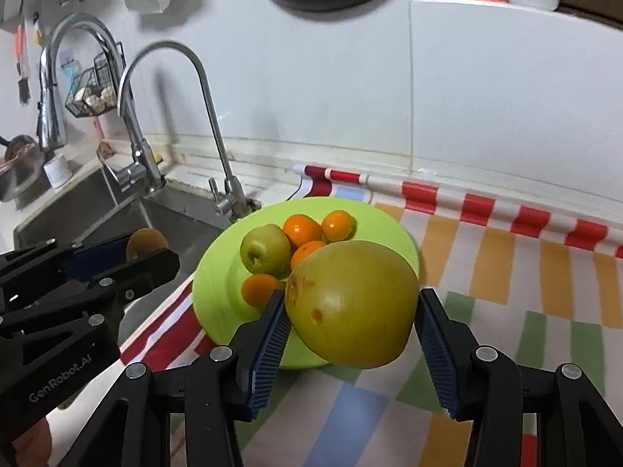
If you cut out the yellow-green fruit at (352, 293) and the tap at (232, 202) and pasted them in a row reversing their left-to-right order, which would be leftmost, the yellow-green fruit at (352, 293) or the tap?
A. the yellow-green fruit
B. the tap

A

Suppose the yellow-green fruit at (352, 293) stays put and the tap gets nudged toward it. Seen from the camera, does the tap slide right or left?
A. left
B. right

B

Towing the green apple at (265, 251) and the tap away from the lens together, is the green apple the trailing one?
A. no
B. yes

B

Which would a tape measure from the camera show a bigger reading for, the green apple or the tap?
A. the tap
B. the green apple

A

